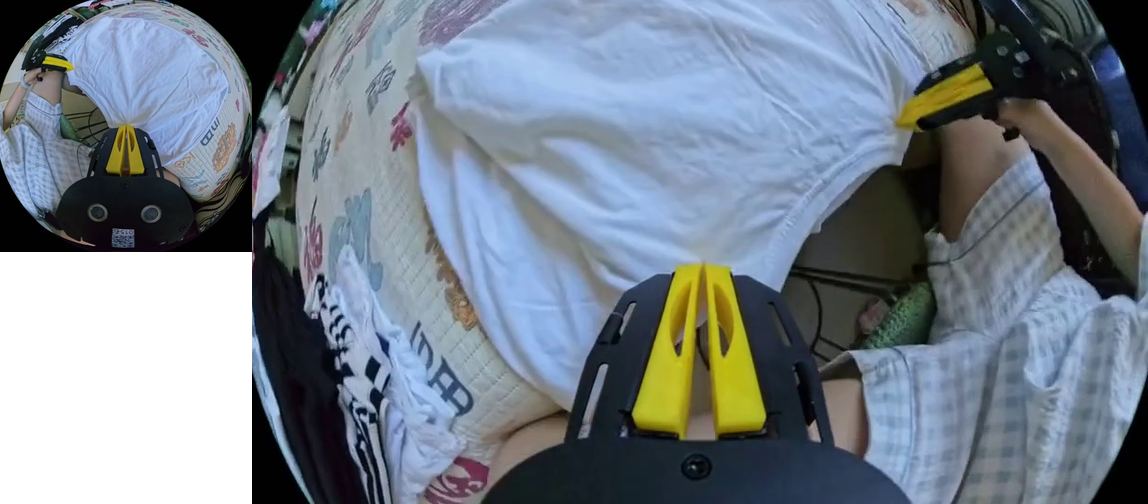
Measured from the camera, point column 108, row 88 is 16.4 cm away.
The distance from the camera to the shirt at column 152, row 70 comes out to 11.8 cm.
Point column 188, row 146 has a depth from the camera of 13.0 cm.
Point column 108, row 88 and the shirt at column 152, row 70 are 10.8 cm apart.
The camera is separated from point column 137, row 61 by 12.3 cm.
